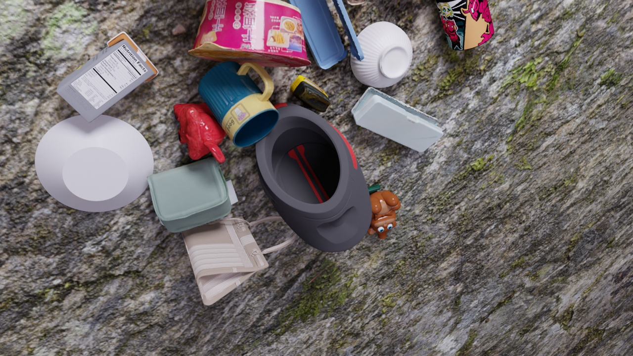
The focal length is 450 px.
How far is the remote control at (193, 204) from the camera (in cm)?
82.3
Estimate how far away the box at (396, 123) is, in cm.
88.5
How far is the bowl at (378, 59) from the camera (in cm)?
81.1
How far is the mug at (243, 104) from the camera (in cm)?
68.4
